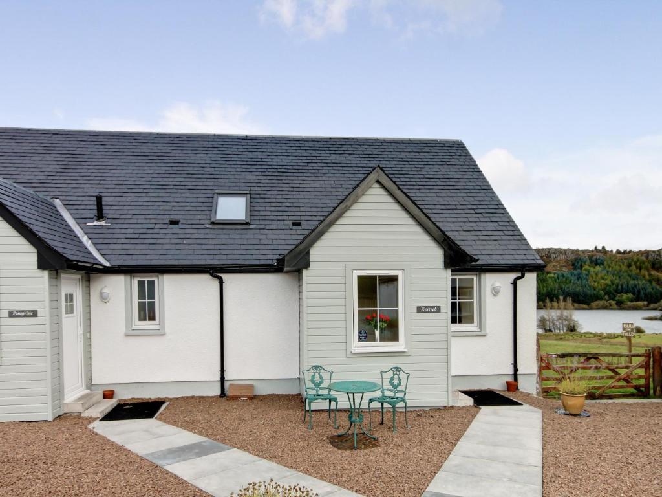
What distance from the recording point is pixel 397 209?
8.96 meters

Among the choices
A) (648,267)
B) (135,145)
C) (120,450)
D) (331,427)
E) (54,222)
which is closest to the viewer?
(120,450)

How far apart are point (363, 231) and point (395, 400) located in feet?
11.0

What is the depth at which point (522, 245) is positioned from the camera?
1130 centimetres

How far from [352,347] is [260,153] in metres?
7.45

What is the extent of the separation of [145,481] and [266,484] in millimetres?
1576

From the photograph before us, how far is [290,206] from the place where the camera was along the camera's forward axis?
38.8 feet

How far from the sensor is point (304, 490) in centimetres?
488

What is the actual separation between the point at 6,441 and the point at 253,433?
3830 mm

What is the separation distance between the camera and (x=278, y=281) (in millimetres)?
10266

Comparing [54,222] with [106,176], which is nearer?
[54,222]

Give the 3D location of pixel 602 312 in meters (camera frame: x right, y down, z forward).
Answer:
(13.60, 3.23, 21.33)

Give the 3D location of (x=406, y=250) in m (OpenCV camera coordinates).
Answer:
(1.60, 0.03, 8.94)

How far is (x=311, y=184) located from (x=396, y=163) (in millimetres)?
3032

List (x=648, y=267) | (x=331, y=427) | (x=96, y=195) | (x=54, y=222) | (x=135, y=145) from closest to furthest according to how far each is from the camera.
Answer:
(x=331, y=427)
(x=54, y=222)
(x=96, y=195)
(x=135, y=145)
(x=648, y=267)

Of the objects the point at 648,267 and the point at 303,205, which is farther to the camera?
the point at 648,267

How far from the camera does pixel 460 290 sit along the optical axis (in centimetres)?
1100

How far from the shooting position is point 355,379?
8.73m

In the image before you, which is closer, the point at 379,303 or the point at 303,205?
the point at 379,303

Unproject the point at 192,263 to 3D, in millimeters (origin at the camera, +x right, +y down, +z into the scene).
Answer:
(-3266, 343, 10016)

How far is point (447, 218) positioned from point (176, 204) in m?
7.48

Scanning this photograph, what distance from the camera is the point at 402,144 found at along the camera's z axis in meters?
14.6

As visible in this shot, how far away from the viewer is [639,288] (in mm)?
21109
